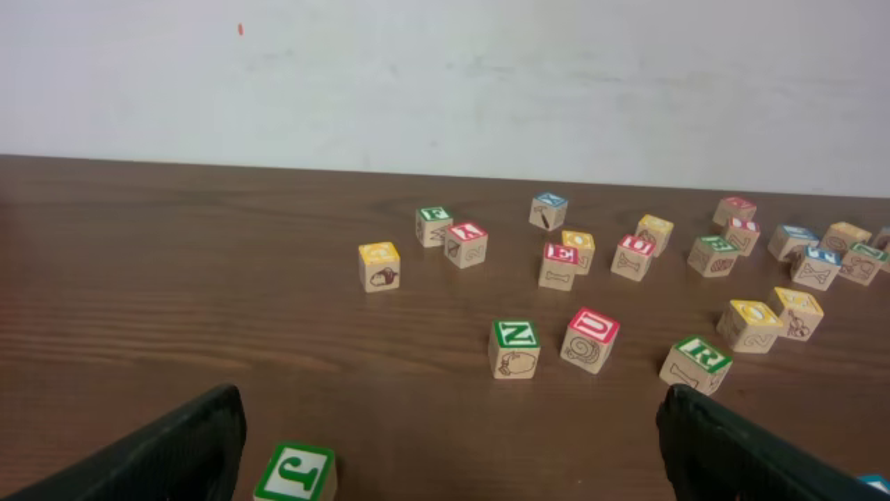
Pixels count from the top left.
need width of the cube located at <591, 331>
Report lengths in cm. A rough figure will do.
3 cm, roughly.
